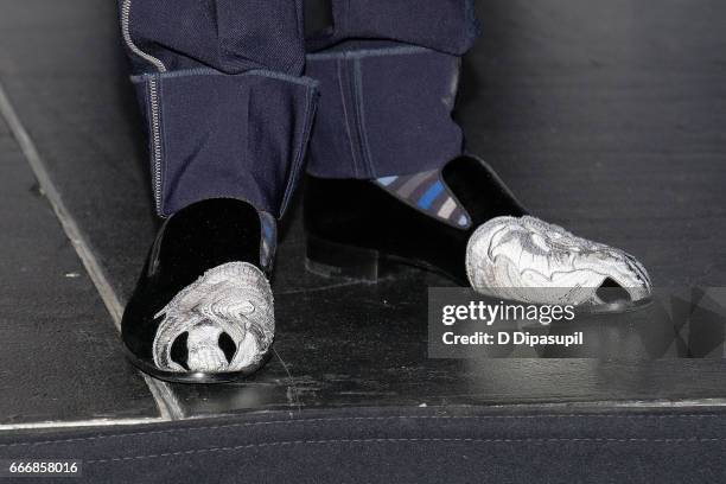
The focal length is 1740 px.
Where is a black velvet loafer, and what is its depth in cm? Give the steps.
Pixel: (462, 239)
Edges: (305, 205), (649, 279)
Size in the image = sqrt((649 - 305)^2 + (279 - 205)^2) = 352 px
Real size ≈ 27.3 cm
Distance from the camera = focal length * real size / size in the image = 1740 * 27.3 / 352 = 134.9 cm
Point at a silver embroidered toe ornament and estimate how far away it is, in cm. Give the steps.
Pixel: (547, 263)
Edges: (466, 252), (649, 280)
Size in the image = sqrt((649 - 466)^2 + (280 - 252)^2) = 185 px
Real size ≈ 13.7 cm
Distance from the camera = focal length * real size / size in the image = 1740 * 13.7 / 185 = 128.9 cm
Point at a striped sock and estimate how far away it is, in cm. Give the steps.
Pixel: (427, 196)
Edges: (377, 178), (470, 222)
Size in the image = sqrt((470 - 377)^2 + (222 - 178)^2) = 103 px
Real size ≈ 8.0 cm
Distance from the camera = focal length * real size / size in the image = 1740 * 8.0 / 103 = 135.1 cm
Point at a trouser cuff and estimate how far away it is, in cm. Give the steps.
Pixel: (227, 135)
Edges: (151, 135), (307, 135)
Size in the image = 307 - 151 = 156 px
Real size ≈ 11.3 cm
Distance from the camera = focal length * real size / size in the image = 1740 * 11.3 / 156 = 126.0 cm
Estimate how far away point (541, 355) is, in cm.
124.8
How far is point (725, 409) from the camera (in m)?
1.151
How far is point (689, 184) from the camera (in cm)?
163.5
